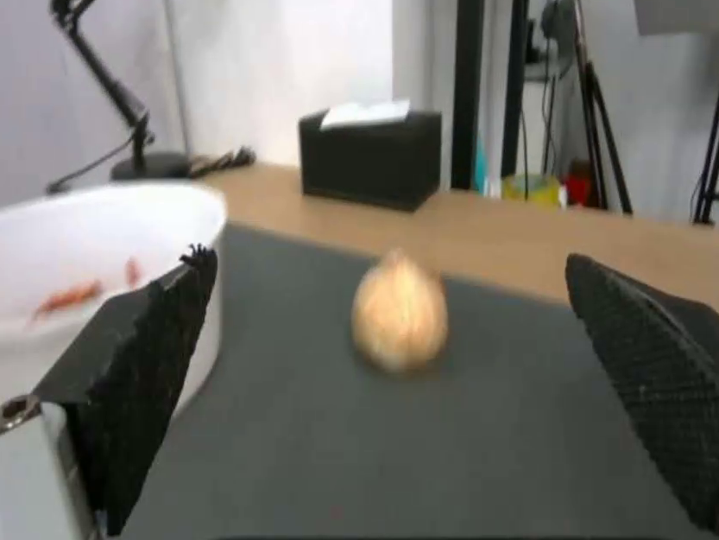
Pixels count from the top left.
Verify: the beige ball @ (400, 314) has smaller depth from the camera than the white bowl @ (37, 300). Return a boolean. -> true
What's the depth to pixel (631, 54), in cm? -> It's roughly 230.7 cm from the lens.
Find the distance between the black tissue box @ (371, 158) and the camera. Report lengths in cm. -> Roughly 60.8 cm.
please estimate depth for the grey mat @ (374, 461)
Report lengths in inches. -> Close to 10.5 in.
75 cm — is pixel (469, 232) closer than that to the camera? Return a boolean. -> true
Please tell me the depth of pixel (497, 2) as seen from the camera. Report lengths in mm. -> Approximately 1029 mm.
